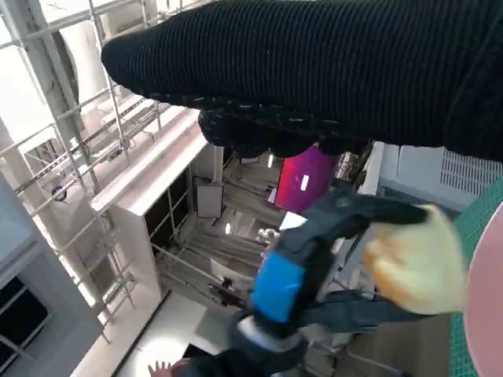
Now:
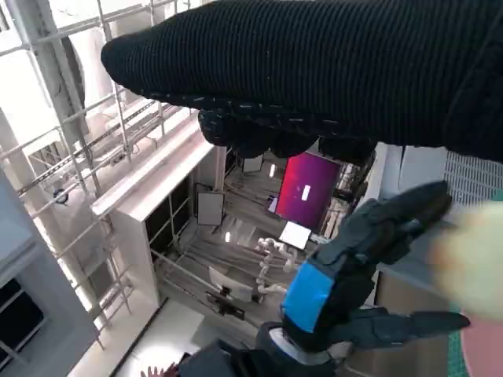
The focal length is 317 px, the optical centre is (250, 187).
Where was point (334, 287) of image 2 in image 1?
moved
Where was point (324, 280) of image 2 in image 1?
moved
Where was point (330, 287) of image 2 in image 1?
moved
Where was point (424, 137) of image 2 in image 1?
on the gripper
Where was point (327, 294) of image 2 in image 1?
moved
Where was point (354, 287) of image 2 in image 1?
moved
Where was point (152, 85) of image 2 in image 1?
on the gripper
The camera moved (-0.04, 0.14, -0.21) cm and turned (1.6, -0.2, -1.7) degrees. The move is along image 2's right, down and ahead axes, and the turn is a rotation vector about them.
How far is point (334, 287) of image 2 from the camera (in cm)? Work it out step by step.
In image 1: it moved, so can't triangulate
Estimated depth: about 21.9 cm
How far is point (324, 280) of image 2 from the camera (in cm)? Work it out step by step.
In image 1: it moved, so can't triangulate
Estimated depth: about 22.1 cm
